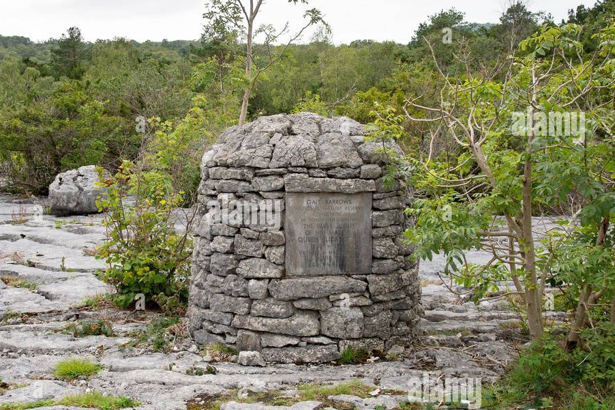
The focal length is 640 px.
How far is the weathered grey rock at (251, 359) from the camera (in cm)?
666.0
